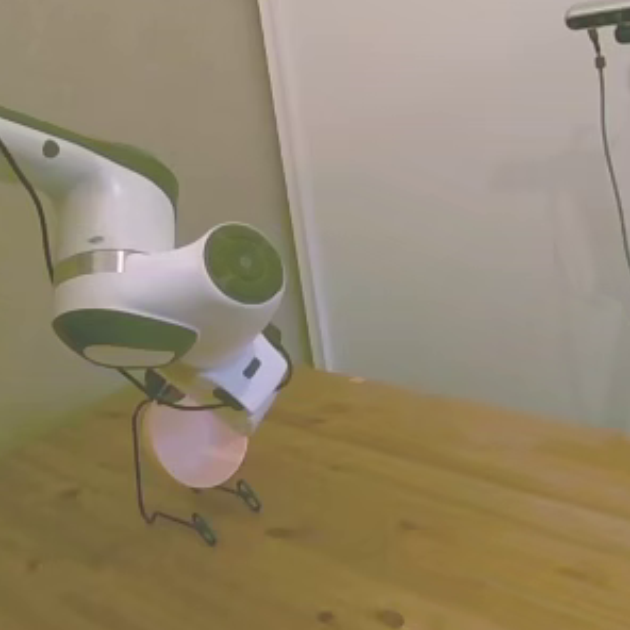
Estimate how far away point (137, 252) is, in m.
0.644
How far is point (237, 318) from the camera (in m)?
0.644
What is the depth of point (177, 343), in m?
0.650
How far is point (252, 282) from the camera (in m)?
0.638
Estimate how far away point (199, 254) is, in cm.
63.0
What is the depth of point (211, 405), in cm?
82.4
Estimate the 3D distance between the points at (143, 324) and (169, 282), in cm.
3.8
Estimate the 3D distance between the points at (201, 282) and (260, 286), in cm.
4.6
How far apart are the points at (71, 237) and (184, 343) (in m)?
0.120
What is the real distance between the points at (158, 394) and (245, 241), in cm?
31.8
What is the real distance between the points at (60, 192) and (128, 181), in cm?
5.6
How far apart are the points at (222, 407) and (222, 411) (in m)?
0.009
